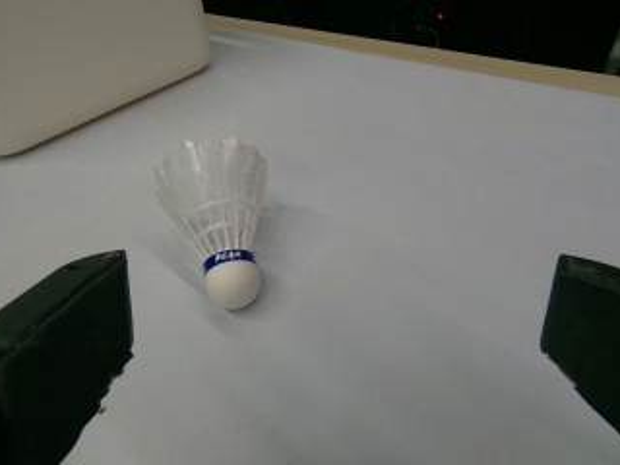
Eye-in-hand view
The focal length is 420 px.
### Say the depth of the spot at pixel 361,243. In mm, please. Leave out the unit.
227

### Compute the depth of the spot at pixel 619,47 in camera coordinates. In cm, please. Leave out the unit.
130.8

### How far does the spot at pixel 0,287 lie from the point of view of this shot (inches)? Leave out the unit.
9.0

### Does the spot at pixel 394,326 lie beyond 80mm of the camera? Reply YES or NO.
YES.

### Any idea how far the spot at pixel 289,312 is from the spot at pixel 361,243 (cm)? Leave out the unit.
5.7

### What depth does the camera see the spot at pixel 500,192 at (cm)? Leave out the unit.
24.5

